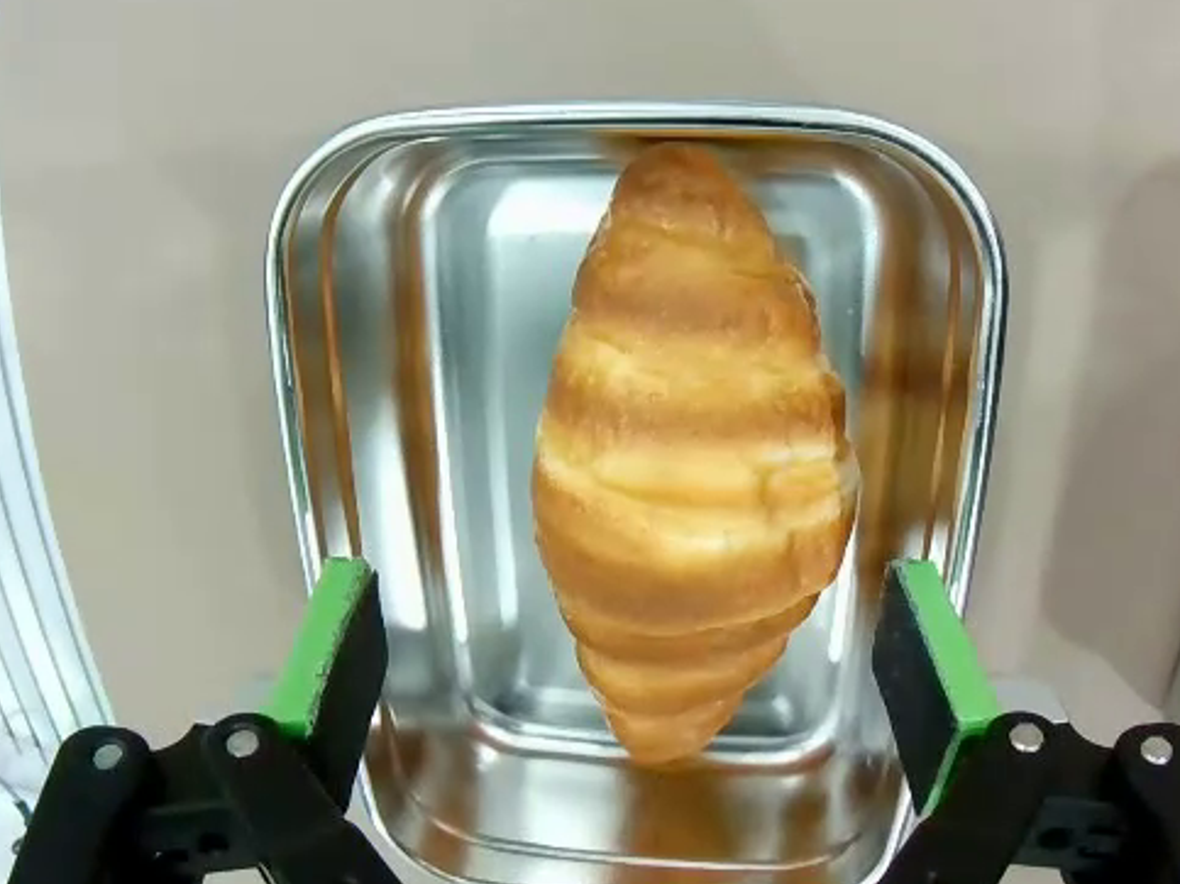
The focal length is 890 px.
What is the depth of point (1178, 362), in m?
0.187
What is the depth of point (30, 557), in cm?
43.2
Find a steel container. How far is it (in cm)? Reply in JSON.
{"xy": [443, 318], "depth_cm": 20.4}
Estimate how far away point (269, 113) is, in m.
0.201
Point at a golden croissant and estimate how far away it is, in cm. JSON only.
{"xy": [697, 474], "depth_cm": 15.8}
